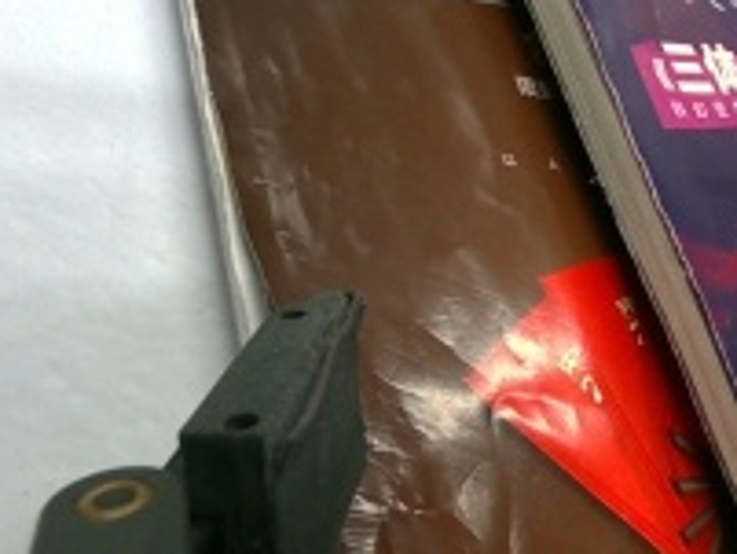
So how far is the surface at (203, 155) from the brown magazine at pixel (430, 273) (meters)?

Roughly 0.048 m in a straight line.

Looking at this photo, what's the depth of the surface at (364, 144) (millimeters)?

167 mm from the camera.

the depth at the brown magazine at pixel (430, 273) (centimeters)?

I'd say 15.8 cm.

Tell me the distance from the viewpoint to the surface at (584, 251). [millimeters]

The depth is 178 mm.

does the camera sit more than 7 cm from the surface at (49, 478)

Yes.

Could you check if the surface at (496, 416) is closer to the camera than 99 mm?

No.

